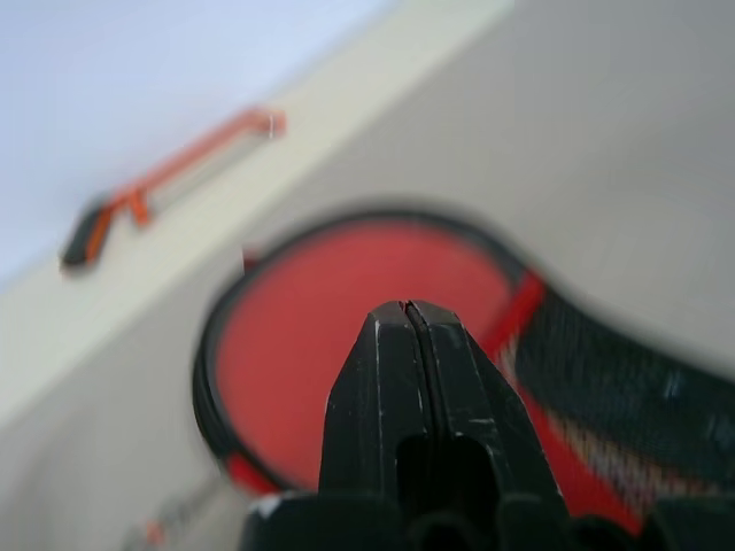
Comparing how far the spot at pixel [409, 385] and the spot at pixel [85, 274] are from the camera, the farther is the spot at pixel [85, 274].
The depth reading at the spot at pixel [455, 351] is 73 mm.
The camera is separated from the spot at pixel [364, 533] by 49 mm.
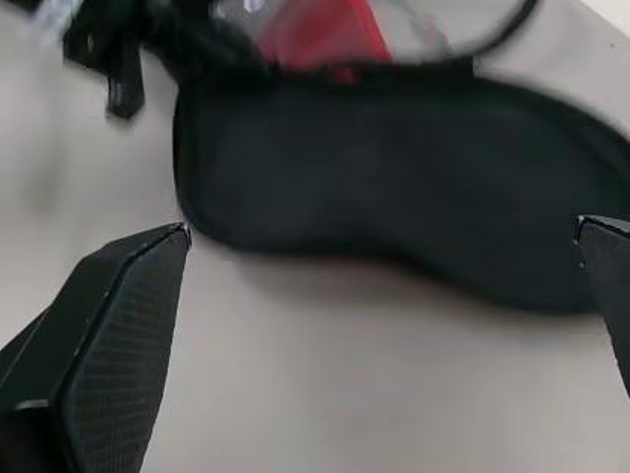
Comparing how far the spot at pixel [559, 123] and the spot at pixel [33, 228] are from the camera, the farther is the spot at pixel [559, 123].
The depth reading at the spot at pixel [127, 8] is 250 mm.
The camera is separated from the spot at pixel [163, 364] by 94 mm.
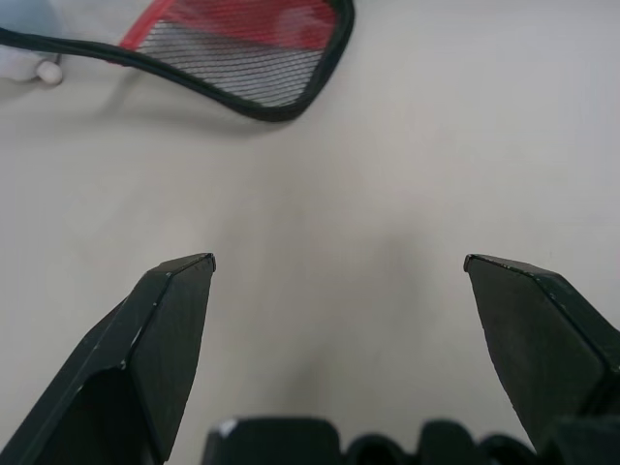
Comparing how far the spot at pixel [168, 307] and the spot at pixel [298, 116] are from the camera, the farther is the spot at pixel [298, 116].
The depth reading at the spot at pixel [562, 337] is 66 mm.
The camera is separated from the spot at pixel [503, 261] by 93 mm.
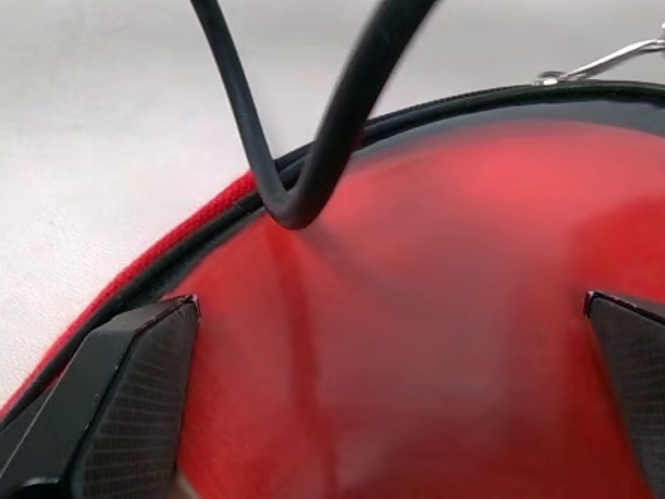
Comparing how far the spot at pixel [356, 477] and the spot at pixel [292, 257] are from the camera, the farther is the spot at pixel [292, 257].
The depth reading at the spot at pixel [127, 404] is 71 mm.
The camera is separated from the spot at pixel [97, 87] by 171 mm.
